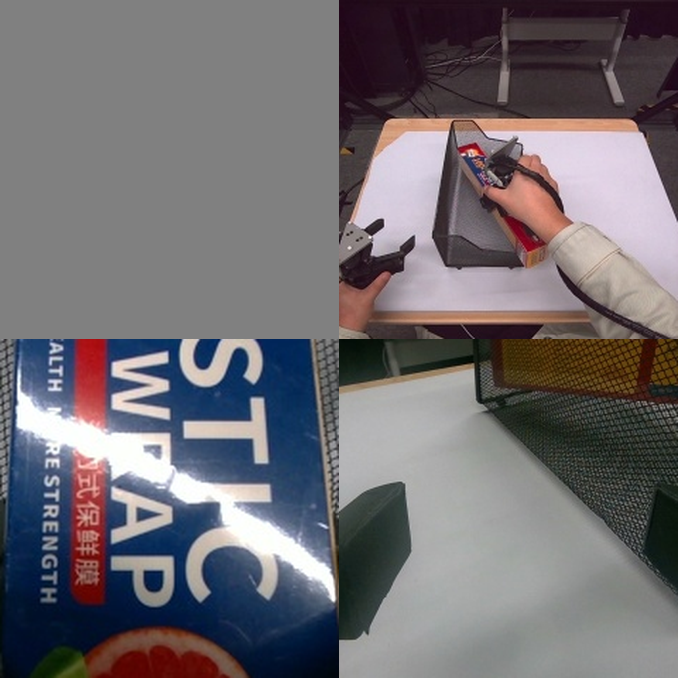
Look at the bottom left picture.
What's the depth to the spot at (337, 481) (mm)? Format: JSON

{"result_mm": 187}

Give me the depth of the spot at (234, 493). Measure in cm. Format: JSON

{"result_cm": 6.5}

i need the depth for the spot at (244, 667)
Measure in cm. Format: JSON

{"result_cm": 6.2}

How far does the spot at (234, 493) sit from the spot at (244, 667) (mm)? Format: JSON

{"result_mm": 25}

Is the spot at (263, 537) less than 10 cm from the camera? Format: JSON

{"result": true}

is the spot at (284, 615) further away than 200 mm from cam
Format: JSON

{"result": false}

